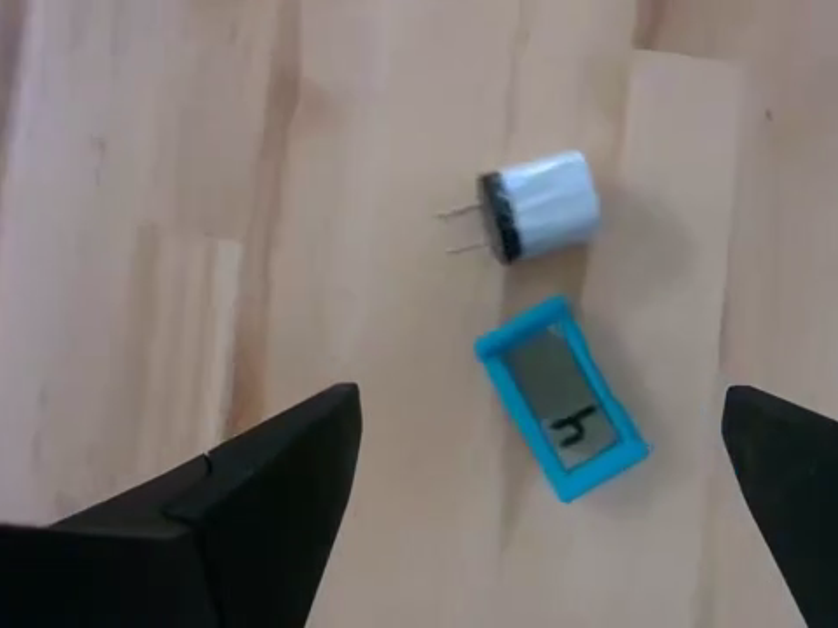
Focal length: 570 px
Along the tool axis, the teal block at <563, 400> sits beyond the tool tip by 7.6 cm.
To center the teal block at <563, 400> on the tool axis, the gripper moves 1.5 cm to the right and 3.7 cm down.
